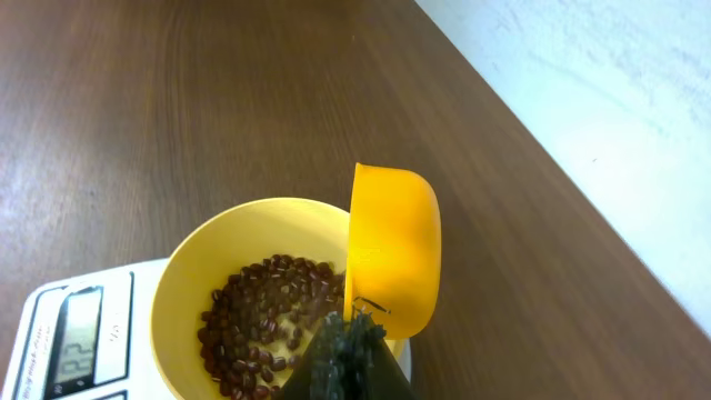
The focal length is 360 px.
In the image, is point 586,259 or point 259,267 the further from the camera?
point 586,259

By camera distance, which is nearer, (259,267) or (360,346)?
(360,346)

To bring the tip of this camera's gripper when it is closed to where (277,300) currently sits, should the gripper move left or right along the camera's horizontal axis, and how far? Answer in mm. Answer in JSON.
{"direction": "left", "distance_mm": 44}

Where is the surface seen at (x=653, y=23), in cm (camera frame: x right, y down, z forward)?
(25.7, -15.0, 30.5)

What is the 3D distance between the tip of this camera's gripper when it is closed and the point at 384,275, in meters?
0.02

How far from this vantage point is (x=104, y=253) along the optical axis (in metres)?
0.26

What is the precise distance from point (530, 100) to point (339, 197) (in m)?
0.28

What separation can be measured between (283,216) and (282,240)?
0.063ft

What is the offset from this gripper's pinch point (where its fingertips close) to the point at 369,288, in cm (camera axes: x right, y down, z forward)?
(0.5, -0.8, 1.4)

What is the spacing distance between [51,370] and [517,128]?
48.4 cm

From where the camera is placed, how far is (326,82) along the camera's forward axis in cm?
44.9

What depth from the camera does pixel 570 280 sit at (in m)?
0.31

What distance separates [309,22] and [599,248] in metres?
0.48

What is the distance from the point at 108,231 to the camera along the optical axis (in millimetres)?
273

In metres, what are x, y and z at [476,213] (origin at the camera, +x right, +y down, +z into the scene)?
(0.117, 0.014, 0.343)

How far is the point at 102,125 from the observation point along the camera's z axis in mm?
345

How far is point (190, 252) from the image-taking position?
0.19 meters

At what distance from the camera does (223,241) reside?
0.20 metres

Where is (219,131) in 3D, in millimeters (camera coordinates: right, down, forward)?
(-134, -68, 363)

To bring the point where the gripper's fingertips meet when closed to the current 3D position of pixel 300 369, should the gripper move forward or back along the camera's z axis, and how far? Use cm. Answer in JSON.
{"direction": "back", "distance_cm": 3.0}

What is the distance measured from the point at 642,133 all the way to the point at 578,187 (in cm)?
8.4

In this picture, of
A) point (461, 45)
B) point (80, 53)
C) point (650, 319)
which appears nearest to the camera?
point (650, 319)

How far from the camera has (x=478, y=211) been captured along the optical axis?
34.5cm

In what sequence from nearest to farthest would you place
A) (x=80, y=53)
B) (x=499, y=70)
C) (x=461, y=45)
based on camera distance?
1. (x=80, y=53)
2. (x=499, y=70)
3. (x=461, y=45)

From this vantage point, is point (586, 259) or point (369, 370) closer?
point (369, 370)

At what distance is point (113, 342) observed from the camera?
0.20m

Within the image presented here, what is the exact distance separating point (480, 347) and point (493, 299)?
0.04 m
